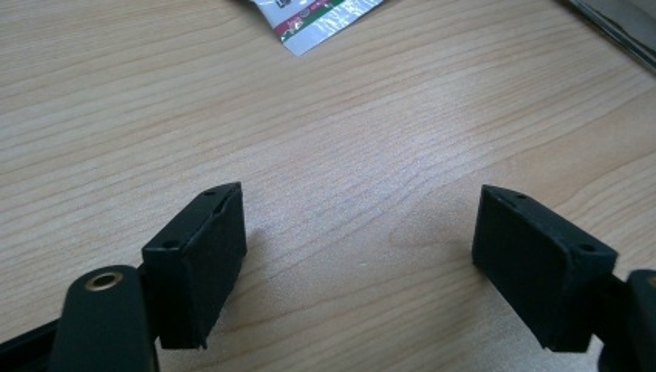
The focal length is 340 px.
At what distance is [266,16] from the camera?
15.3 cm

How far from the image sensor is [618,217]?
0.366 feet

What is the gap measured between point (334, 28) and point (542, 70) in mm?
93

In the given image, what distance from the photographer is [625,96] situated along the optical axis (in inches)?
5.42

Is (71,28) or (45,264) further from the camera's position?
(71,28)

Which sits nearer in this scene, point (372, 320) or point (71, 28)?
point (372, 320)

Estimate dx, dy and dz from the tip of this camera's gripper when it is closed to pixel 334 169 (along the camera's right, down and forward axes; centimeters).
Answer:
(-0.7, -1.3, 0.6)

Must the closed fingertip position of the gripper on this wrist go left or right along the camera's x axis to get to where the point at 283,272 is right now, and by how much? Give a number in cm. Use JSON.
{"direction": "left", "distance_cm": 2.3}

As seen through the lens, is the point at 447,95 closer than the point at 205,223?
No

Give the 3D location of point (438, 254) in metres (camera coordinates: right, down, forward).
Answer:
(0.035, 0.021, 0.105)

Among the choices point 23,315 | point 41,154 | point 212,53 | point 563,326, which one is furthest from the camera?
point 212,53

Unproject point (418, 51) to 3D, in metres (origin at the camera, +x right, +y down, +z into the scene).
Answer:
(0.040, -0.060, 0.149)

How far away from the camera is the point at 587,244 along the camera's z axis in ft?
0.20

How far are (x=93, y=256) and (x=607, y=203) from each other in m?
0.17

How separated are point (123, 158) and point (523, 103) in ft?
0.51

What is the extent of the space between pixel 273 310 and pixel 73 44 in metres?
0.15

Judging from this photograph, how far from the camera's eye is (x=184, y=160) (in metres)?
0.12

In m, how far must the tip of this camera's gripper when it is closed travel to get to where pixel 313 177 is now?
0.02

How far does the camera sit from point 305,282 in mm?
100

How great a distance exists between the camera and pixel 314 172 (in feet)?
0.39

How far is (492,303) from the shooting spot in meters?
0.10

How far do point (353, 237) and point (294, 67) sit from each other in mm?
80

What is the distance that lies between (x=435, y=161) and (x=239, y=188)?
0.07 meters

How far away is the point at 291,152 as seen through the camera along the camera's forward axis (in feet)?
0.40

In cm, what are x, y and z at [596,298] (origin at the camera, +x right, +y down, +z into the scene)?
(5.0, 2.1, 6.2)

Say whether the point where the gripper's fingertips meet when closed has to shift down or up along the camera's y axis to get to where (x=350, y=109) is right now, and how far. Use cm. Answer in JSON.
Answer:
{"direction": "up", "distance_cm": 3.8}

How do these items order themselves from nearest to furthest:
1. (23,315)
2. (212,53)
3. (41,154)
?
(23,315), (41,154), (212,53)
